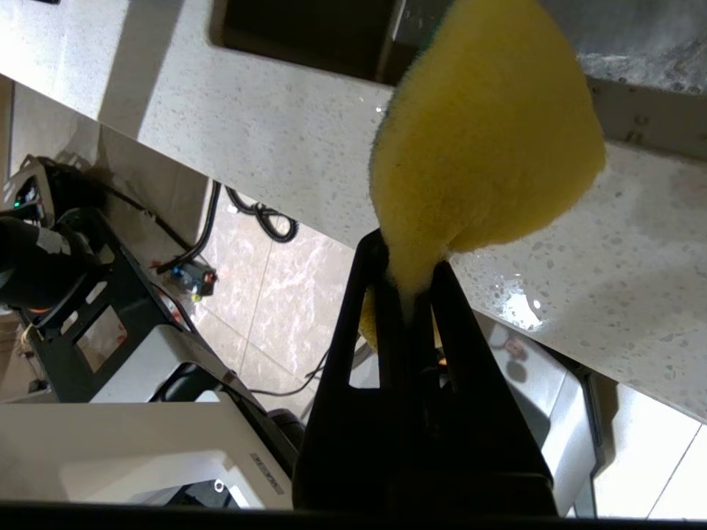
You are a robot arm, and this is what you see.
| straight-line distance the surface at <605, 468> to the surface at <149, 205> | 185 centimeters |
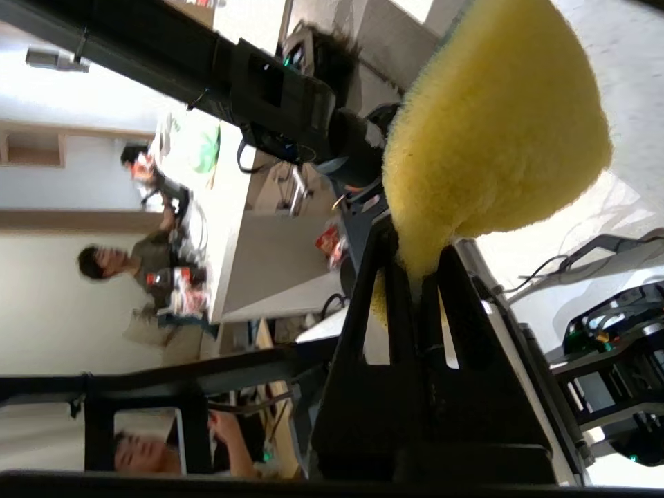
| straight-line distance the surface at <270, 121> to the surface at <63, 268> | 434 centimeters |
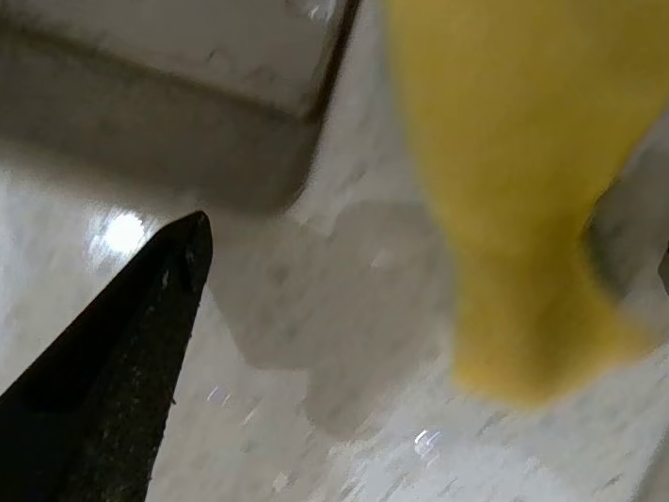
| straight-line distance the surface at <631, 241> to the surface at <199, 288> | 9 centimeters |
